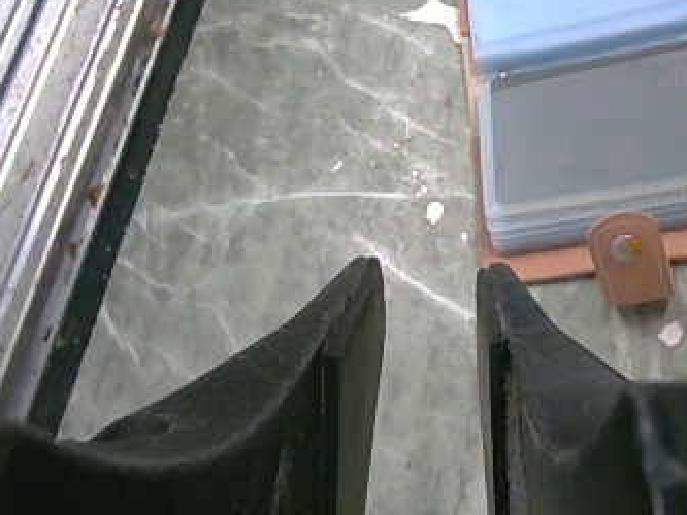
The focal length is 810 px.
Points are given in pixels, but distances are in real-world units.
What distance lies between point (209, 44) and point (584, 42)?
0.561 ft

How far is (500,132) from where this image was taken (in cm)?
27.9

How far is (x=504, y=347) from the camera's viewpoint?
10.0 centimetres

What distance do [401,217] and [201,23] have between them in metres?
0.143

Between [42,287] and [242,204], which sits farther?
[42,287]

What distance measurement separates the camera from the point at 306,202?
0.322 m

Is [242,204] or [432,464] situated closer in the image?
[432,464]

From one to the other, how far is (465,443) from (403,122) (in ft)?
0.404

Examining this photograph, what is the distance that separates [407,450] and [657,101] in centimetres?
14.4

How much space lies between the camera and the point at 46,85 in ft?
1.301

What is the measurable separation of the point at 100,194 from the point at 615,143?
0.228 meters

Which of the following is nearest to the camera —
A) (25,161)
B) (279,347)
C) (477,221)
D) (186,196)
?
(279,347)

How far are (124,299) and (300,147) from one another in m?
0.093

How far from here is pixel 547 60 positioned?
28.7 centimetres

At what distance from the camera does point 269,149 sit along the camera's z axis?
337mm

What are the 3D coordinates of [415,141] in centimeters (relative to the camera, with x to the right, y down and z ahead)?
(2.8, -4.5, 31.0)

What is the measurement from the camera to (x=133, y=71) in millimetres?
386

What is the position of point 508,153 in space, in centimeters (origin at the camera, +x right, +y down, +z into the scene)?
(5.7, -3.6, 27.4)

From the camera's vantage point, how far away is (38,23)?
0.412 m

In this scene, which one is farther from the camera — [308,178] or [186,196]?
[186,196]

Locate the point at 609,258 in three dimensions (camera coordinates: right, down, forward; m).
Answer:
(0.079, 0.001, 0.234)

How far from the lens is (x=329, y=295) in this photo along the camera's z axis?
13.0cm

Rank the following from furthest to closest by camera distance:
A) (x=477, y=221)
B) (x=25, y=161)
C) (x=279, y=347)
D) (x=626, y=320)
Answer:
(x=25, y=161), (x=477, y=221), (x=626, y=320), (x=279, y=347)
